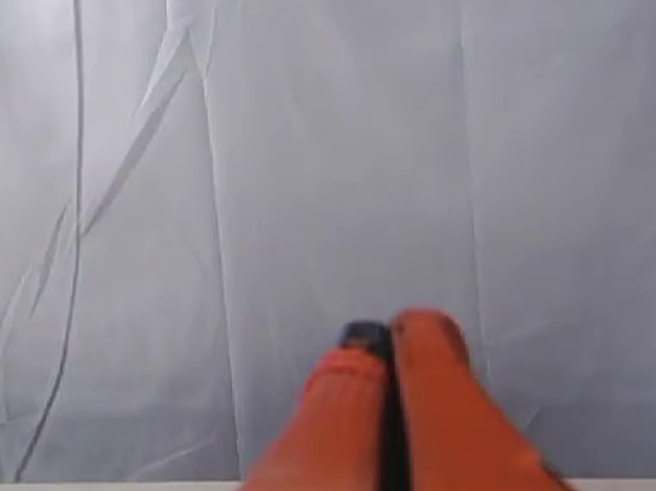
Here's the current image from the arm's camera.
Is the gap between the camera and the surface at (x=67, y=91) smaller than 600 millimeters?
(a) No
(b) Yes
(a)

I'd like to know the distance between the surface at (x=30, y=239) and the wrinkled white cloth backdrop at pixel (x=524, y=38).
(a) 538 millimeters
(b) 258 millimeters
(a)

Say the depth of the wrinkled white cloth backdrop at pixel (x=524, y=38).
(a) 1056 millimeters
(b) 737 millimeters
(b)

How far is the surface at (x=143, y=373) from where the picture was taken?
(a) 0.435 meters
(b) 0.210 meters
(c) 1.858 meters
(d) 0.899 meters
(d)

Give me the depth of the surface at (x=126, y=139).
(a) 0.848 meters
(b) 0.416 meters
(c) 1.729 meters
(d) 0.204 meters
(a)

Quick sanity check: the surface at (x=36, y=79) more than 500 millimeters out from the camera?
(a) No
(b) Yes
(b)

